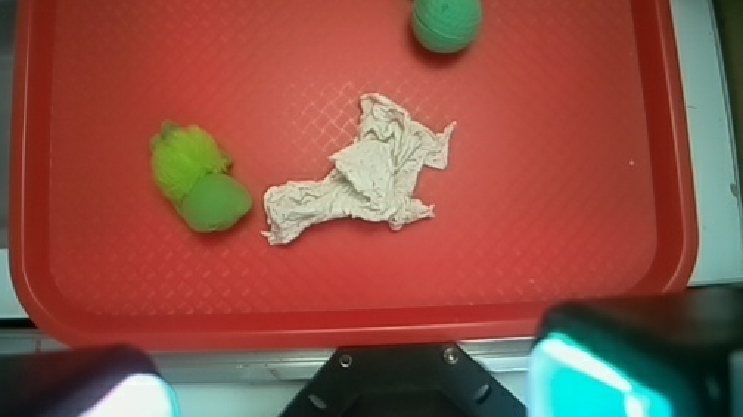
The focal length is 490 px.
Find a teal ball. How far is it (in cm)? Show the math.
Location: (445, 16)
Edges: (412, 16), (481, 16)
Span in the image = 481 − 412 = 69 px
Physical span ≈ 4.0 cm
Depth = focal length × physical span / span in the image = 490 × 4.0 / 69 = 28.4 cm
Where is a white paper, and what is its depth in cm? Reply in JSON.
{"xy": [361, 176], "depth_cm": 27.0}
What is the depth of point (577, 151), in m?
0.300
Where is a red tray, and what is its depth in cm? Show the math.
Location: (118, 21)
Edges: (13, 114), (680, 91)
Span in the image = √((680 − 13)² + (114 − 91)²) = 667 px
Physical span ≈ 41.1 cm
Depth = focal length × physical span / span in the image = 490 × 41.1 / 667 = 30.2 cm
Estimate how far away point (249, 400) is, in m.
0.287
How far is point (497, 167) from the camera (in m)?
0.299
